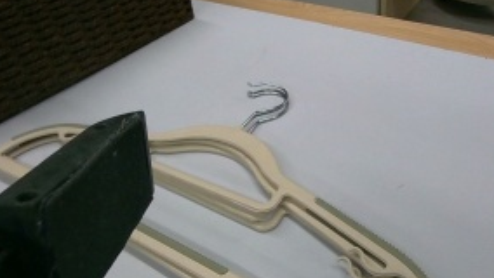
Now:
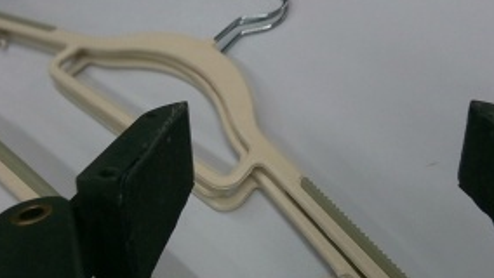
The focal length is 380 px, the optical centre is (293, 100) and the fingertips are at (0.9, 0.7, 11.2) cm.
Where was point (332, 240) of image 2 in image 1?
[341, 234]
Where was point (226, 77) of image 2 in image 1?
[254, 146]
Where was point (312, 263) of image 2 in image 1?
[330, 254]
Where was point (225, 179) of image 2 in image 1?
[263, 206]
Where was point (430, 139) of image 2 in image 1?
[398, 171]
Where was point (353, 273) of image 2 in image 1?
[358, 251]
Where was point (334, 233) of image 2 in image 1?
[342, 228]
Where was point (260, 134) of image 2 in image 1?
[283, 177]
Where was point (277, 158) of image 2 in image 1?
[297, 189]
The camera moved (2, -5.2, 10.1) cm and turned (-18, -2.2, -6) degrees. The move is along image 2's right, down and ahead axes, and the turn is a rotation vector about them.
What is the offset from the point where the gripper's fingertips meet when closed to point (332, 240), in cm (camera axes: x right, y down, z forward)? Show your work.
Match in image 1: (341, 234)
Lens distortion: small
Without the rotation = (341, 234) rotated by (18, 2.2, 6) degrees = (345, 115)
Parallax in y = 115 - 240 = -125 px
Pixels from centre = 115 - 100 = 15 px
Depth = (focal length * move down - pixels from centre * move ahead) / parallax = (380 * (-5.2) - 15 * 10.1) / (-125) = (-1976 - 151.5) / (-125) = -2127.5 / (-125) = 17.0 cm
Right of the camera = (x - centre x) * depth / focal length = (332 - 293) * 17.0 / 380 = 1.7 cm
Down from the camera = (y - centre y) * depth / focal length = (240 - 100) * 17.0 / 380 = 6.3 cm
Offset = (right, down, depth) - fingertips = (1.7, 6.3, 17.0) - (0.9, 0.7, 11.2) = (0.8, 5.6, 5.8) cm
Would closing now pinch that exact spot? no
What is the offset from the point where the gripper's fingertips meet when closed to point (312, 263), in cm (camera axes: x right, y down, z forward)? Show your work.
Match in image 1: (330, 254)
Lens distortion: small
Without the rotation = (330, 254) rotated by (18, 2.2, 6) degrees = (332, 131)
Parallax in y = 131 - 263 = -132 px
Pixels from centre = 131 - 100 = 31 px
Depth = (focal length * move down - pixels from centre * move ahead) / parallax = (380 * (-5.2) - 31 * 10.1) / (-132) = (-1976 - 313.1) / (-132) = -2289.1 / (-132) = 17.3 cm
Right of the camera = (x - centre x) * depth / focal length = (312 - 293) * 17.3 / 380 = 0.9 cm
Down from the camera = (y - centre y) * depth / focal length = (263 - 100) * 17.3 / 380 = 7.4 cm
Offset = (right, down, depth) - fingertips = (0.9, 7.4, 17.3) - (0.9, 0.7, 11.2) = (0.0, 6.7, 6.1) cm
Would closing now pinch that exact spot? no
